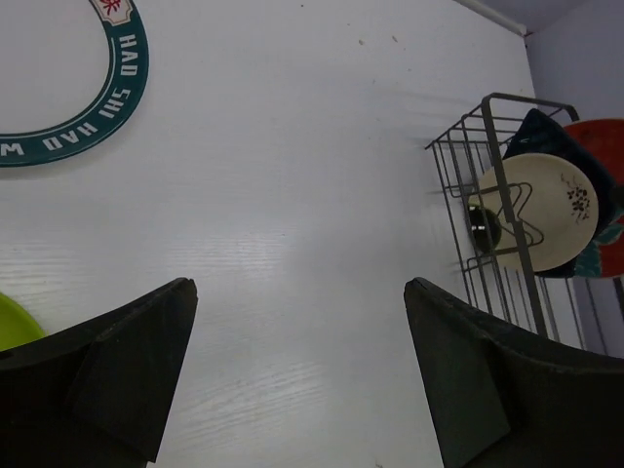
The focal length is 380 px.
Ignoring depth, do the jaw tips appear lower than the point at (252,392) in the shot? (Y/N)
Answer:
N.
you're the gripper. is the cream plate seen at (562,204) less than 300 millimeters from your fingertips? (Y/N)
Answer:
N.
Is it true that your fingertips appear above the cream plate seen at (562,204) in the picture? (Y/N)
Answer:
N.
